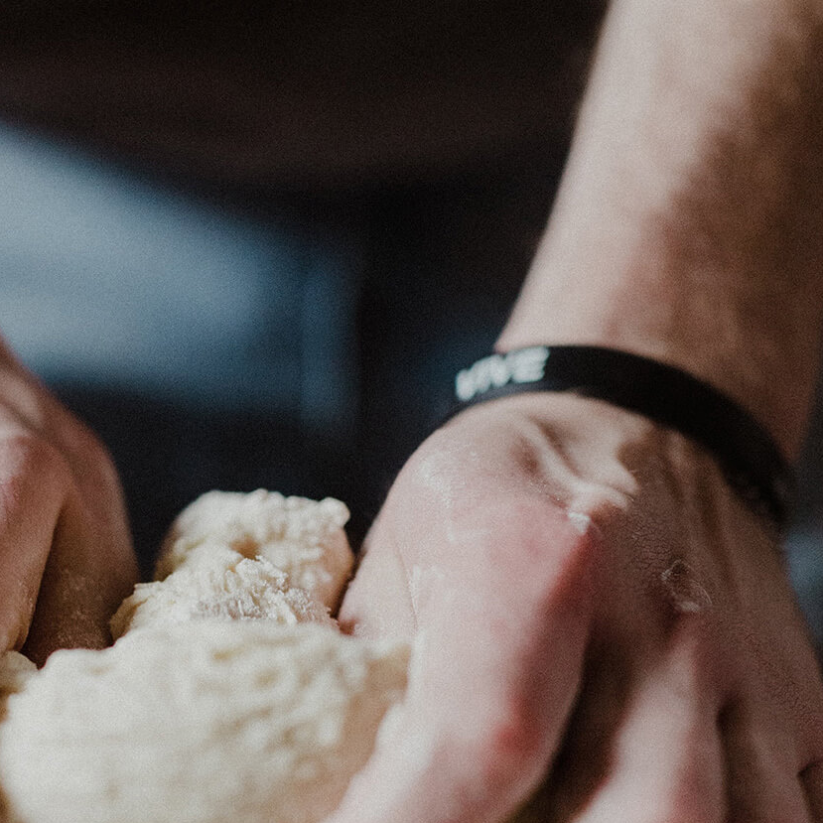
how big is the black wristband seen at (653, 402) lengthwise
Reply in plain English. The object referred to as the black wristband seen at (653, 402) is roughly 7.4 cm long.
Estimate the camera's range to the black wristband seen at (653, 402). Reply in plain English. Relative to the camera, the black wristband seen at (653, 402) sits at a depth of 35.0 cm.
